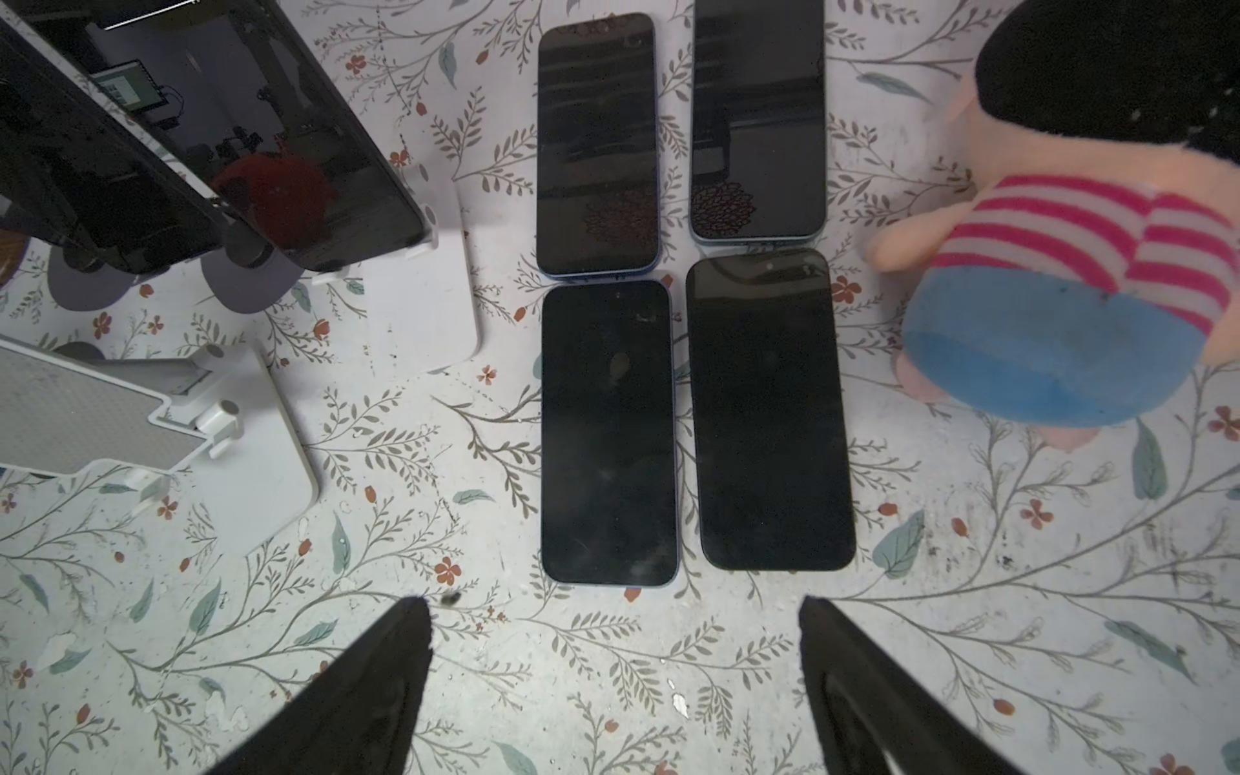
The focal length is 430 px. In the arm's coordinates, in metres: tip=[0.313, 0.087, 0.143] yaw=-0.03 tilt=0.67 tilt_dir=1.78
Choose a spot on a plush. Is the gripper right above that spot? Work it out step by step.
Plush: at (1074, 299)
Where the gripper would land: (658, 531)
Gap right in the image ≈ 0.145 m
Gap up in the image ≈ 0.080 m
Image right, in the arm's axes = (cos(yaw), sin(yaw)) = (cos(-0.03), sin(-0.03)) = (1.000, -0.030)
Image up, in the arm's axes = (-sin(yaw), cos(yaw)) = (0.030, 1.000)
Move = gap right × image right + gap up × image up = 0.145 × (1.000, -0.030) + 0.080 × (0.030, 1.000) = (0.147, 0.076) m
Target = tip + move = (0.313, 0.087) + (0.147, 0.076) = (0.460, 0.163) m
Length of the move = √(0.147² + 0.076²) = 0.165 m
Lined up (within 0.02 m)? 0.165 ≥ 0.02, so no
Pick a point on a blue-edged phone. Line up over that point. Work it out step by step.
Blue-edged phone: at (596, 57)
Where the gripper would land: (658, 531)
Gap right in the image ≈ -0.030 m
Gap up in the image ≈ 0.254 m
Image right, in the arm's axes = (cos(yaw), sin(yaw)) = (cos(-0.03), sin(-0.03)) = (1.000, -0.030)
Image up, in the arm's axes = (-sin(yaw), cos(yaw)) = (0.030, 1.000)
Move = gap right × image right + gap up × image up = -0.030 × (1.000, -0.030) + 0.254 × (0.030, 1.000) = (-0.022, 0.255) m
Target = tip + move = (0.313, 0.087) + (-0.022, 0.255) = (0.291, 0.342) m
Length of the move = √((-0.022)² + 0.255²) = 0.256 m
Lined up before the move (within 0.02 m)? 0.256 ≥ 0.02, so no
